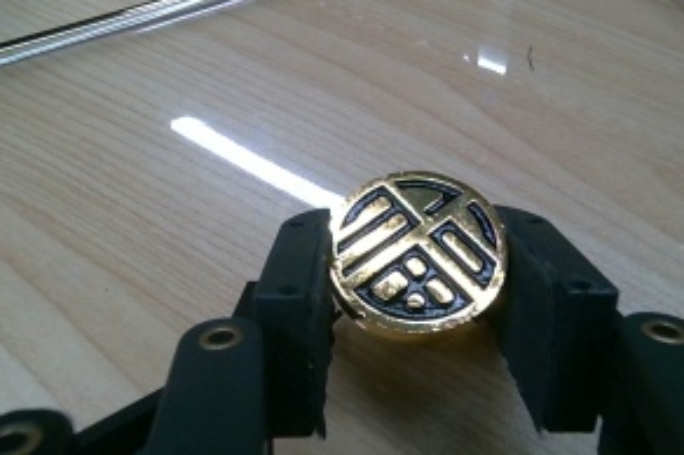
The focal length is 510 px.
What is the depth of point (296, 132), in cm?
14.2
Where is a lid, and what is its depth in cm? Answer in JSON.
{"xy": [162, 109], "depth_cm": 14.8}
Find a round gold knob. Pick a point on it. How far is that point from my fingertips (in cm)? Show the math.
Where the fingertips would meet: pixel (407, 243), depth ≈ 11.2 cm
Round gold knob: pixel (418, 240), depth ≈ 8.6 cm
Forward = object depth − fingertip depth = 8.6 − 11.2 = -2.6 cm
Right of the fingertips ≈ 0.0 cm
Down from the fingertips ≈ -0.2 cm
Distance = √(forward² + right² + down²) = √((-2.6)² + 0.0² + (-0.2)²) = 2.6 cm
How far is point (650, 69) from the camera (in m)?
0.15
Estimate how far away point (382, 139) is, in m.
0.14
